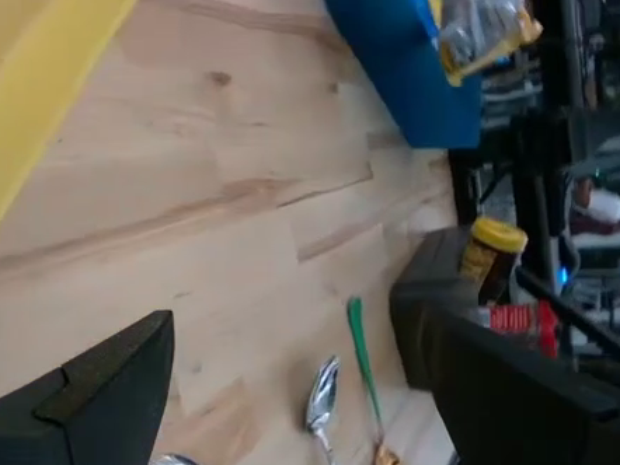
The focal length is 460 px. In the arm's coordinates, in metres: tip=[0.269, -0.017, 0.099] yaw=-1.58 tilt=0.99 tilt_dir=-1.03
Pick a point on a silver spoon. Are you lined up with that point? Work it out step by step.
Silver spoon: pixel (320, 405)
Going straight down, the gripper lands at: (55, 315)
Gap right in the image ≈ 0.179 m
Gap up in the image ≈ -0.064 m
Image right, in the arm's axes = (cos(yaw), sin(yaw)) = (cos(-1.58), sin(-1.58)) = (-0.009, -1.000)
Image up, in the arm's axes = (-sin(yaw), cos(yaw)) = (1.000, -0.009)
Move = gap right × image right + gap up × image up = 0.179 × (-0.009, -1.000) + (-0.064) × (1.000, -0.009) = (-0.066, -0.178) m
New position = tip + move = (0.269, -0.017) + (-0.066, -0.178) = (0.203, -0.195) m
Length of the move = √((-0.066)² + (-0.178)²) = 0.190 m
Lined up (within 0.02 m)? 0.190 ≥ 0.02, so no
